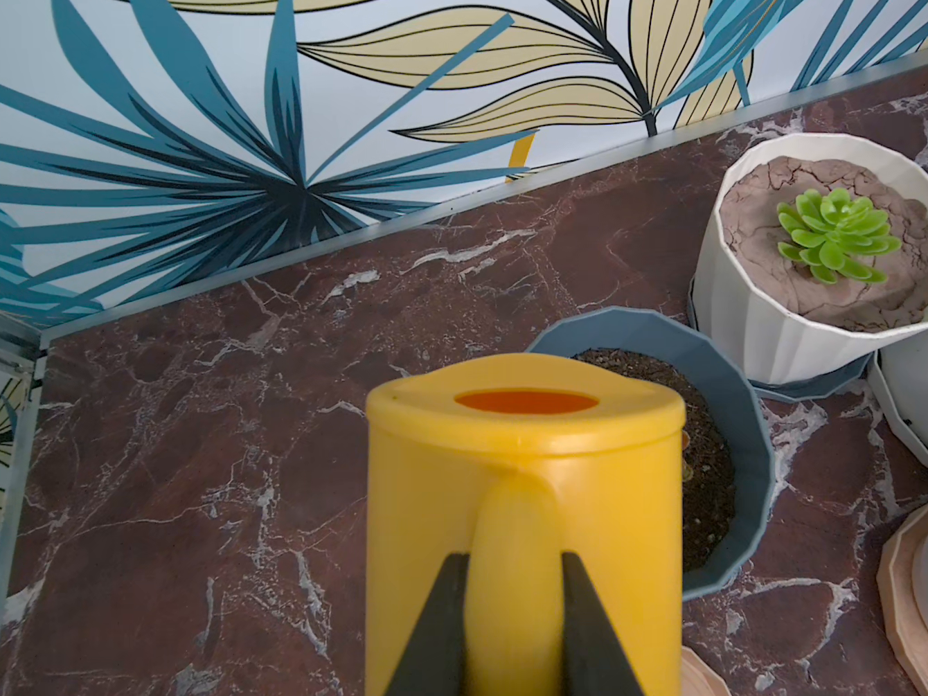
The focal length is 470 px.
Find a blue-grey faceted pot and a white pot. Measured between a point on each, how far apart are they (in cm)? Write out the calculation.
Blue-grey faceted pot: at (637, 330), depth ≈ 28.6 cm
White pot: at (784, 348), depth ≈ 27.5 cm
Offset in the image plane ≈ 8.5 cm
Depth offset = 28.6 − 27.5 = 1.1 cm
Straight-line distance = √(offset in the image plane² + depth offset²) = √(8.5² + 1.1²) = 8.6 cm
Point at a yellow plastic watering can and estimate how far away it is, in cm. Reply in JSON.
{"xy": [471, 616], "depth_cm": 7.0}
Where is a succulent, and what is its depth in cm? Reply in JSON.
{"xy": [836, 226], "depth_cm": 27.7}
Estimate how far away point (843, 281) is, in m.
0.280
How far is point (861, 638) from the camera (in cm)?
30.6
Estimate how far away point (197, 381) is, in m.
0.408
